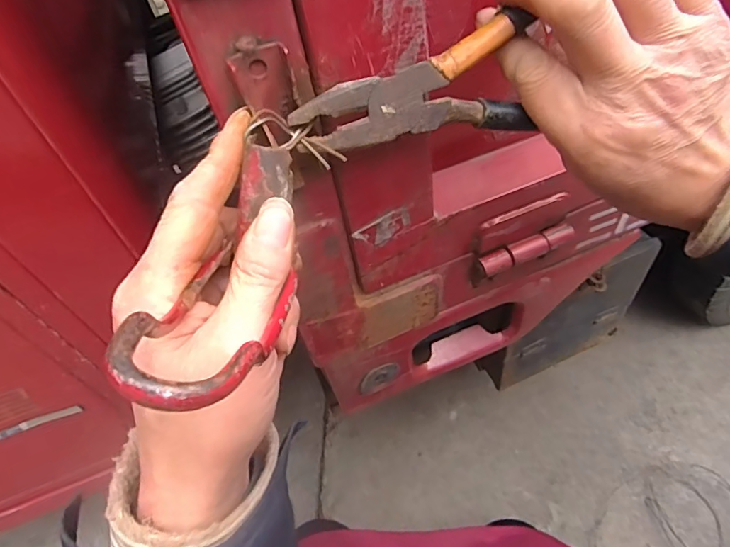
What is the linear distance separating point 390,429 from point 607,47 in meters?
0.926

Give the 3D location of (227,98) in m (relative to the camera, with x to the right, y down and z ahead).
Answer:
(-0.064, -0.082, 0.222)

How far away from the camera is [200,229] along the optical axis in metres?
0.197

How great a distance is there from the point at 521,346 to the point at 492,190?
364 millimetres

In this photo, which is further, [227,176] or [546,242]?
[546,242]

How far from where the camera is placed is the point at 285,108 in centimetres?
23.5

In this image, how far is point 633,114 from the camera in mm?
199

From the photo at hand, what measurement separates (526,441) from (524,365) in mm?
356

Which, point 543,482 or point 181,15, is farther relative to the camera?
point 543,482

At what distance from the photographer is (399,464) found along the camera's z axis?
972mm

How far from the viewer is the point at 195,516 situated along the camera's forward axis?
7.75 inches

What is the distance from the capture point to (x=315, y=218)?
0.298 meters

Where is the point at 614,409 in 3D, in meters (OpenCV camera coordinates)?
(0.528, 0.287, 1.001)

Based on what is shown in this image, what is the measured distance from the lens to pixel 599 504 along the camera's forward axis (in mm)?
884

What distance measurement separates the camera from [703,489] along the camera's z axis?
0.889m

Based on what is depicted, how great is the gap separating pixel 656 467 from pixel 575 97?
3.159ft

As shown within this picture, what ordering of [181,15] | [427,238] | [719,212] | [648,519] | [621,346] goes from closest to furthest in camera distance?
[181,15] → [719,212] → [427,238] → [648,519] → [621,346]

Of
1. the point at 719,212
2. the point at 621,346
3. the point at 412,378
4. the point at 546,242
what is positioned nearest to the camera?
the point at 719,212

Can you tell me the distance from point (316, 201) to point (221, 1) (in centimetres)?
12.2

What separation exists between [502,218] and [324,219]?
5.79 inches

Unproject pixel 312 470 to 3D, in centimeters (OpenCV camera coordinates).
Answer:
(-10.1, 38.6, 96.2)

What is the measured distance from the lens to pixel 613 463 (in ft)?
3.063

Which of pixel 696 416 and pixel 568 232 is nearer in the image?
pixel 568 232
